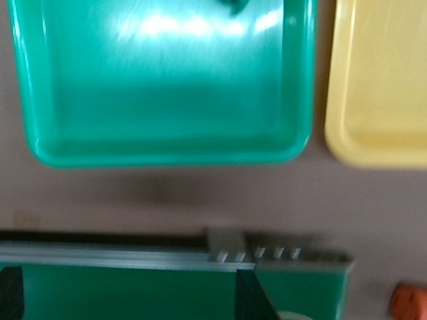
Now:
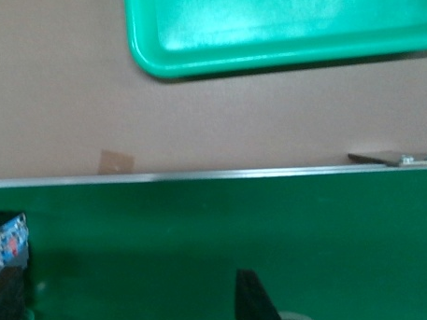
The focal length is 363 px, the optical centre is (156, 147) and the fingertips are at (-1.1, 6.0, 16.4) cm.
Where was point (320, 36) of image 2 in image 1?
[184, 139]
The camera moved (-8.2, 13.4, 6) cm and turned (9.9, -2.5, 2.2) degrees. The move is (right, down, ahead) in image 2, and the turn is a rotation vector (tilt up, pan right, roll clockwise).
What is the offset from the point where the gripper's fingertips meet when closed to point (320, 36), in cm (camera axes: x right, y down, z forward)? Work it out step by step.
Match in image 1: (184, 139)
Lens distortion: small
Without the rotation = (184, 139) rotated by (-9.9, 2.5, -2.2) degrees = (201, 201)
Disparity in y = 201 − 36 = 165 px
Pixels from centre = 201 − 147 = 54 px
Depth = (focal length × move down − pixels from centre × move ahead) ÷ disparity = (363 × 13.4 − 54 × 6) ÷ 165 = (4864.2 − 324) ÷ 165 = 4540.2 ÷ 165 = 27.5 cm
Right of the camera = (x − centre x) × depth ÷ focal length = (320 − 156) × 27.5 ÷ 363 = 12.4 cm
Down from the camera = (y − centre y) × depth ÷ focal length = (36 − 147) × 27.5 ÷ 363 = -8.4 cm
From the fingertips = (right, down, depth) − fingertips = (12.4, -8.4, 27.5) − (-1.1, 6.0, 16.4) = (13.5, -14.4, 11.1) cm
Is that point where the fingertips would close? no
